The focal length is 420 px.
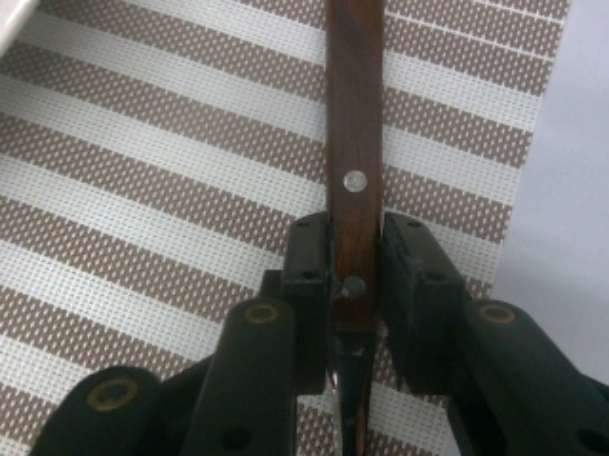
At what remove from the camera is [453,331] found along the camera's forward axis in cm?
7.1

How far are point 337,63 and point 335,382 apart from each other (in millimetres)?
70

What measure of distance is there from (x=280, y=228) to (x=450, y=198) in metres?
0.047

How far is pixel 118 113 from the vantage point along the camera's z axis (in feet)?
0.396

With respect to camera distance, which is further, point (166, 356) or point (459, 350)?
point (166, 356)

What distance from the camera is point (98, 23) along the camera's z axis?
0.125m

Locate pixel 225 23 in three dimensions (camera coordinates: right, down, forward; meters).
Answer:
(-0.024, -0.061, 0.124)

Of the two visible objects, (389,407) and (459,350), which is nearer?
(459,350)

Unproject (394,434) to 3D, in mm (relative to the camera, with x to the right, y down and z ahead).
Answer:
(23, 52, 104)

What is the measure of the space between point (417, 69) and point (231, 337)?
0.096 metres

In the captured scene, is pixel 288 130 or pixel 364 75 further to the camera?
pixel 288 130

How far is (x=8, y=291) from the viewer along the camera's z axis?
0.113 meters

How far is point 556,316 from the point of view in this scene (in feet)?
0.351

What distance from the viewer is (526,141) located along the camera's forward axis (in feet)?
0.377

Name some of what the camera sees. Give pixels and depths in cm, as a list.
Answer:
- brown-and-white striped woven placemat (128, 217): 11.5 cm

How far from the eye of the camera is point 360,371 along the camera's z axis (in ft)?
0.286

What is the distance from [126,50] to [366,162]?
0.273 ft

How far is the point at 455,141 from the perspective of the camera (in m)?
0.116
